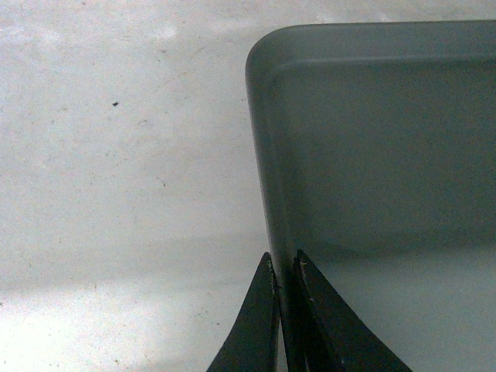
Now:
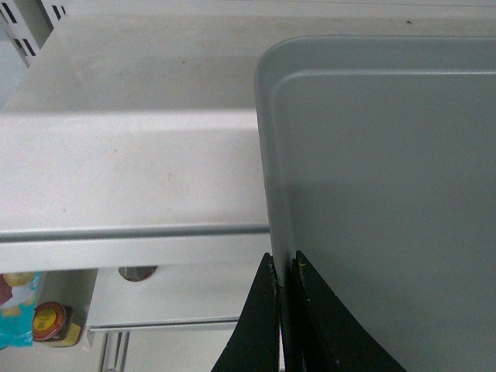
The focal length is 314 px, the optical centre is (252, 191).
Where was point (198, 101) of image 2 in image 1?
[177, 230]
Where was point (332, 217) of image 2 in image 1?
moved
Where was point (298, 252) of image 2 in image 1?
on the gripper
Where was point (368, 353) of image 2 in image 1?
on the gripper
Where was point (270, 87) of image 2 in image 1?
moved
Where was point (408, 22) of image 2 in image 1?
out of view
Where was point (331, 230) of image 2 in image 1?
moved
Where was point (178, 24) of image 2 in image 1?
out of view
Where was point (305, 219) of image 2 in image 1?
moved
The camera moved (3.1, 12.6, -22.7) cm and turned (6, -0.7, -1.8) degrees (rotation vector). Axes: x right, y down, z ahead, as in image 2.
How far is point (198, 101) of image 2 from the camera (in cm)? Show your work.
In image 1: (177, 230)
Lens distortion: small
Corrected for the turn = (177, 230) rotated by (-6, 0.7, 1.8) degrees = (178, 261)
Disparity in y = 261 - 101 = 160 px
Pixels from centre = 261 - 191 = 70 px
Depth = (focal length * move down - pixels from centre * move ahead) / disparity = (314 * 12.6 - 70 * (-22.7)) / 160 = (3956.4 - (-1589)) / 160 = 5545.4 / 160 = 34.7 cm
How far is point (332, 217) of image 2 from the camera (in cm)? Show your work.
In image 1: it moved, so can't triangulate
Depth: about 11.4 cm
